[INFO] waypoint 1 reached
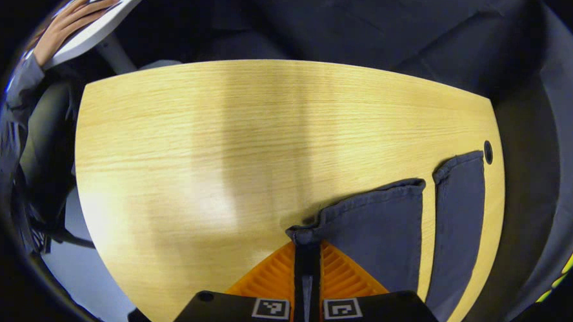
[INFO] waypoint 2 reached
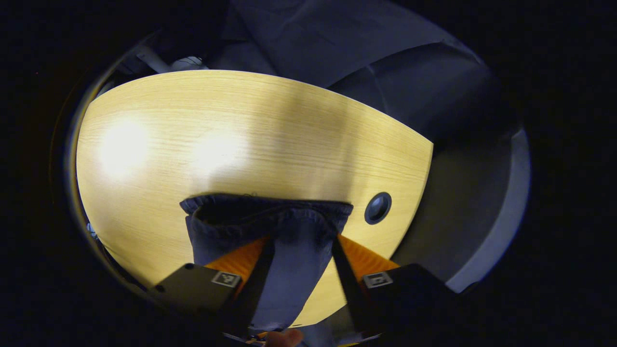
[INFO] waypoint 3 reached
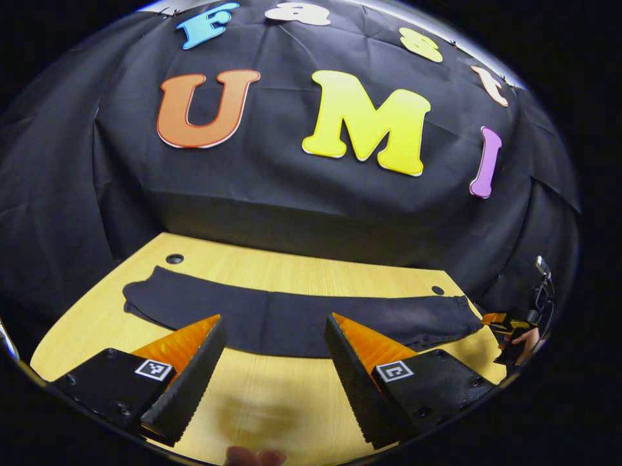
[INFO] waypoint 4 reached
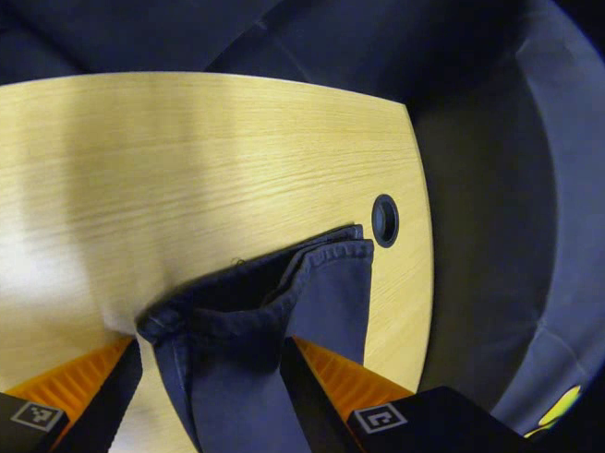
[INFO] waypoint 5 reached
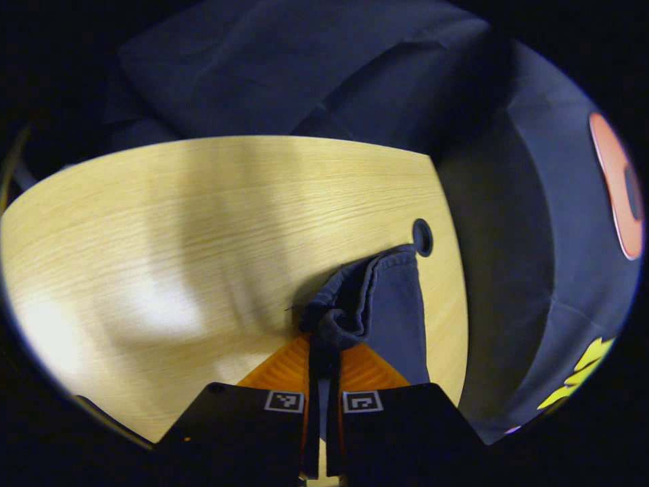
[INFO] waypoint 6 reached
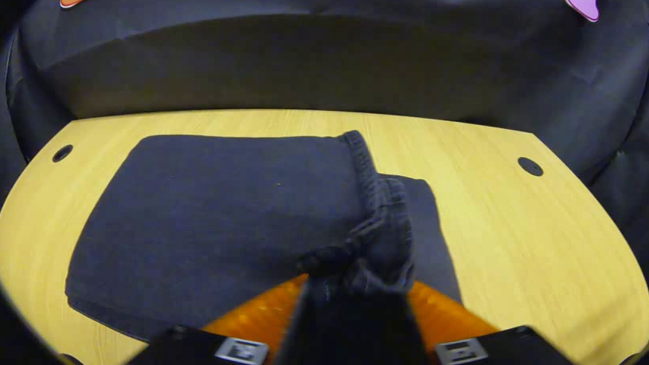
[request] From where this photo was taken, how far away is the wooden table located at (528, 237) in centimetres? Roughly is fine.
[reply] 23
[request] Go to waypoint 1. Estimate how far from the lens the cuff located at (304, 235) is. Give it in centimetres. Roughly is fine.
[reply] 14
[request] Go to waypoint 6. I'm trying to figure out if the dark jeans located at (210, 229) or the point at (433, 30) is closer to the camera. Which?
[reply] dark jeans located at (210, 229)
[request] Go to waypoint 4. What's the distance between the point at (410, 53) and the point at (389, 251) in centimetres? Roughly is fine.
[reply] 31
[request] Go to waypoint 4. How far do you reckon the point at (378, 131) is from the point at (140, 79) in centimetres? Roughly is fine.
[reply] 25
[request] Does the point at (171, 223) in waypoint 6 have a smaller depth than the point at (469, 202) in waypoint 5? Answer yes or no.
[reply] yes
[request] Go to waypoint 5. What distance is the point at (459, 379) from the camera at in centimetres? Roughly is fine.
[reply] 35
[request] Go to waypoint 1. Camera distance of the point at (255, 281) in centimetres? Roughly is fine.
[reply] 9
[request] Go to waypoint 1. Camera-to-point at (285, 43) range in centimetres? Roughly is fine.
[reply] 63
